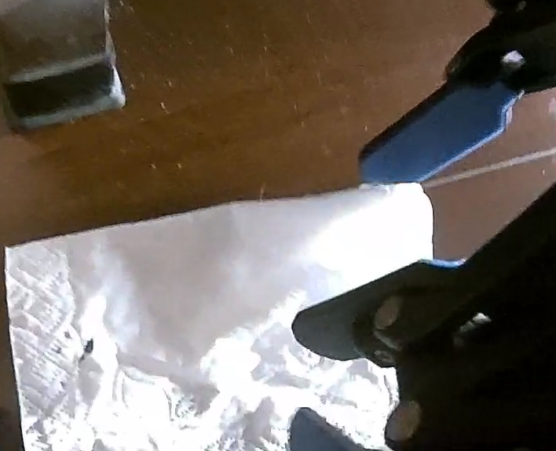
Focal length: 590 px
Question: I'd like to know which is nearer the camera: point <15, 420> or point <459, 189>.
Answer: Point <15, 420>.

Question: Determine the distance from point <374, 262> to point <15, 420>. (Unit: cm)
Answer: About 11.9 centimeters.

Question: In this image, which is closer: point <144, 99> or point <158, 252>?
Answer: Point <158, 252>.

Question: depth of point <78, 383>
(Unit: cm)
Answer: About 14.9 centimeters.

